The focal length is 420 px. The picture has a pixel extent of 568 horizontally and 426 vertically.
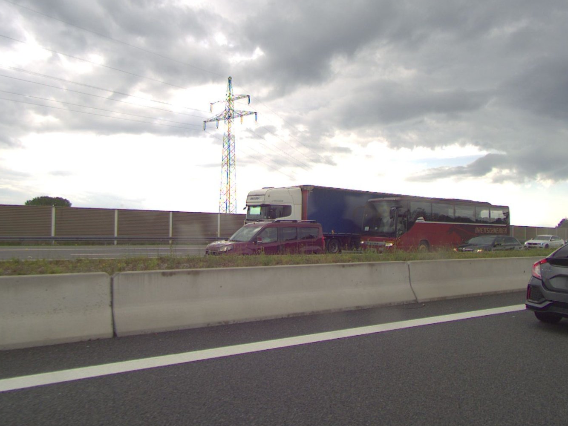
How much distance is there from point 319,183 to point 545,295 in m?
20.4

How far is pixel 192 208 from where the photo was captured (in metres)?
39.1

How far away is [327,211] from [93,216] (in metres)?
20.2

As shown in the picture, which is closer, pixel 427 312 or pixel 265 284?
pixel 265 284

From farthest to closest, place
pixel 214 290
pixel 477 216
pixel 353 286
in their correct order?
pixel 477 216
pixel 353 286
pixel 214 290

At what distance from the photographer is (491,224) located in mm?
29461

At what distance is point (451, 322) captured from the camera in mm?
6765

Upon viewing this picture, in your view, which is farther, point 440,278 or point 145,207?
point 145,207

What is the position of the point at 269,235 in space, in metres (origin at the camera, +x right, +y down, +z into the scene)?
(-0.52, 0.77, 14.86)

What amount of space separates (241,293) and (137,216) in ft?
105

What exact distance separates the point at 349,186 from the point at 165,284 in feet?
72.5

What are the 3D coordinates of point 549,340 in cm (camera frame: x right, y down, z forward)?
(301, 140, 513)

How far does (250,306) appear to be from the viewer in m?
6.52

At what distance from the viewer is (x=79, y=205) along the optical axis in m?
33.1

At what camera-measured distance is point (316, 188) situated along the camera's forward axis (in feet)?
82.9

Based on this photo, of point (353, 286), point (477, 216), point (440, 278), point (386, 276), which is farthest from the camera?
point (477, 216)

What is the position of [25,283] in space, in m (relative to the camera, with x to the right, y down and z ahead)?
(-3.11, 0.81, 4.75)

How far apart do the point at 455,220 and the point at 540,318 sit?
2337 cm

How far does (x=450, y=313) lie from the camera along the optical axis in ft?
24.7

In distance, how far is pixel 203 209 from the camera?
39793 mm

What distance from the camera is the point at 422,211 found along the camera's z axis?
25.8 metres

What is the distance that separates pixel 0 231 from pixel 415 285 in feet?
104
